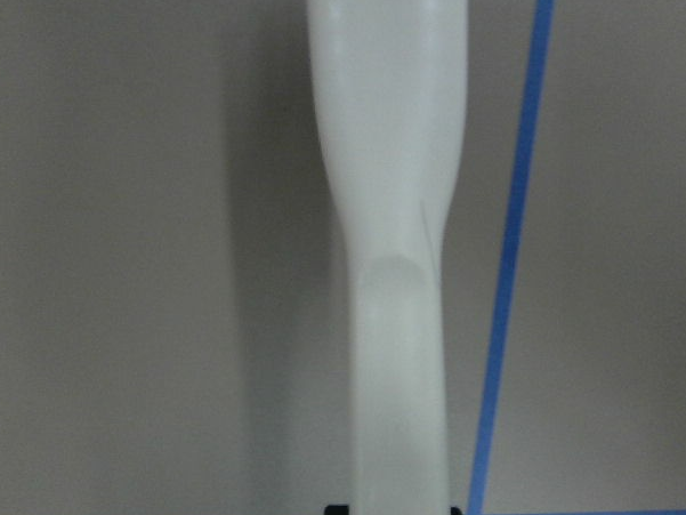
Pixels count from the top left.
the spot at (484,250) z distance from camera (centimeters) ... 30.8
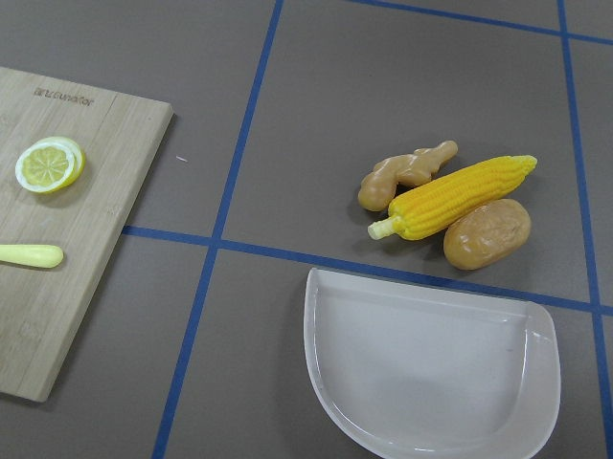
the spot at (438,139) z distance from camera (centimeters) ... 52.9
